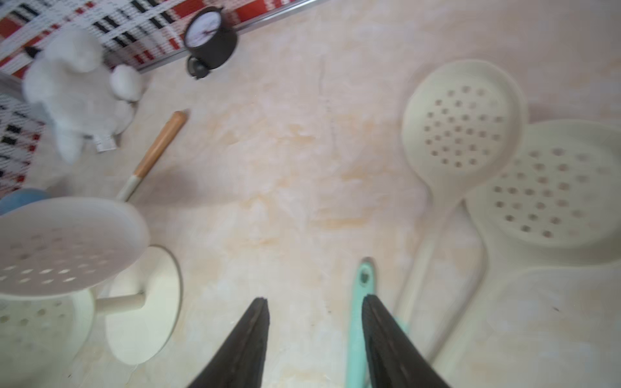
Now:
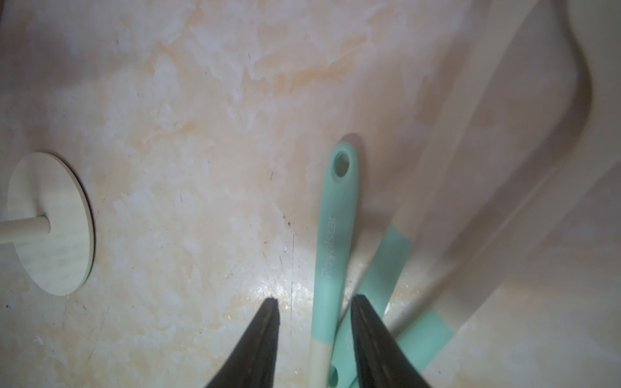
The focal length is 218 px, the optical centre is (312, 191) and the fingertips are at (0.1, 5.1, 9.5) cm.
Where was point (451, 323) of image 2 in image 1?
out of view
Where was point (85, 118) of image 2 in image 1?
[196, 228]
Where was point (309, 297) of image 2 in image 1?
[343, 370]
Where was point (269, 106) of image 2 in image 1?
[321, 235]
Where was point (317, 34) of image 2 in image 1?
[350, 202]
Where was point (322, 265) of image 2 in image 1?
[353, 342]
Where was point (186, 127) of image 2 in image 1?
[266, 241]
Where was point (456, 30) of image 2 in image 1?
[421, 211]
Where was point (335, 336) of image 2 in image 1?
out of view
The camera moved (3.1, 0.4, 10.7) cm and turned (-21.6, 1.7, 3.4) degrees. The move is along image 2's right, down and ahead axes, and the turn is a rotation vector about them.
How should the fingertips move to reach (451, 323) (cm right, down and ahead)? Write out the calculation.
Same point in image 1: out of view, so can't triangulate
Depth ~ 11.6 cm
Right of the camera ~ 7.4 cm
Down from the camera ~ 6.6 cm
Offset = (right, down, depth) - fingertips = (7.4, 6.6, 11.6) - (0.1, 5.1, 9.5) = (7.3, 1.5, 2.1) cm
If I closed now, would that point be between the fingertips? no
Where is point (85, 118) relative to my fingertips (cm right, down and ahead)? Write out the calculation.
Same point in image 1: (196, 228)
Lens distortion: small
Corrected for the turn = (196, 228) rotated by (21.6, -1.7, -3.4) degrees = (187, 152)
Shift in x = 187 - 85 = 102 px
Pixels from centre = 187 - 312 = -125 px
Depth = (focal length * move right - pixels from centre * move ahead) / shift = (218 * 3.1 - (-125) * 10.7) / 102 = (675.8 - (-1337.5)) / 102 = 2013.3 / 102 = 19.7 cm
Right of the camera ~ -20.6 cm
Down from the camera ~ -6.2 cm
Offset = (right, down, depth) - fingertips = (-20.6, -6.2, 19.7) - (0.1, 5.1, 9.5) = (-20.7, -11.3, 10.2) cm
If I closed now, would that point be between the fingertips? no
